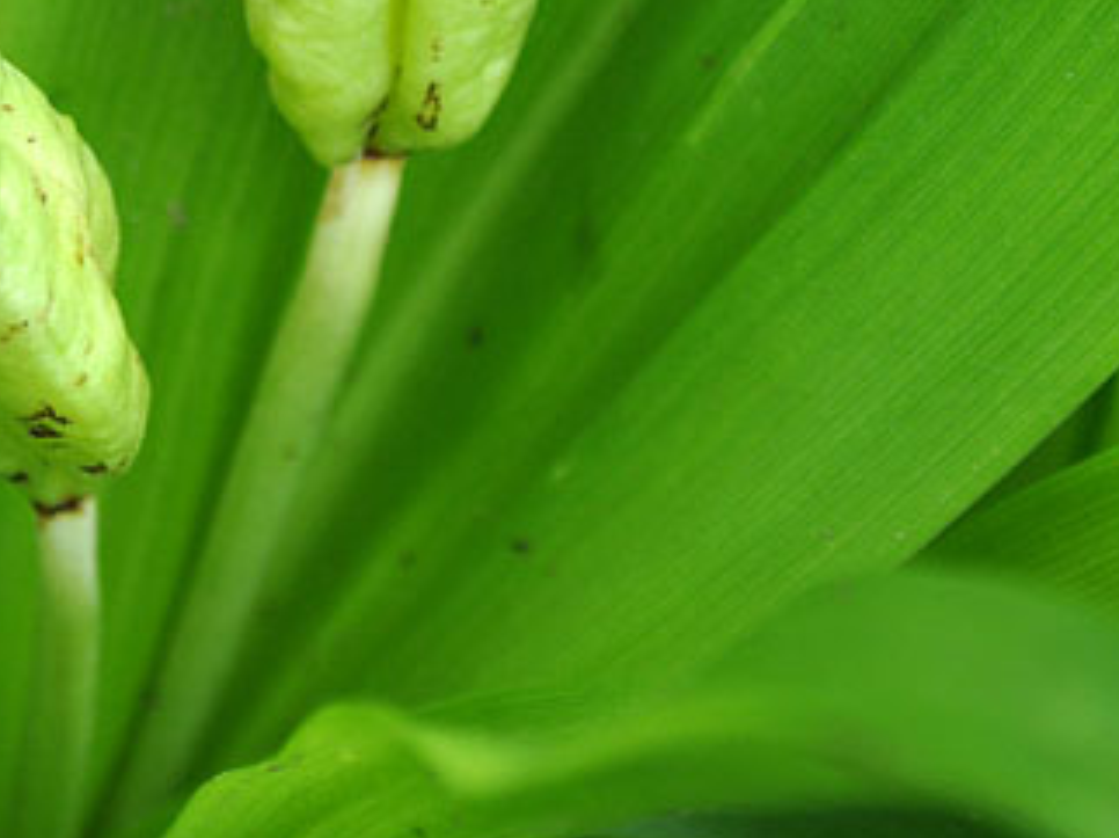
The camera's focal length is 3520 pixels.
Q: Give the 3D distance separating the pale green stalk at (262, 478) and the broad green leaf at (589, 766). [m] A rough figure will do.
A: approx. 0.06 metres
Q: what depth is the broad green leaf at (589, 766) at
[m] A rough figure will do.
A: approx. 0.15 metres
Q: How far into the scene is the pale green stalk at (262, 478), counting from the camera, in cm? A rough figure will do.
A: approx. 21 centimetres
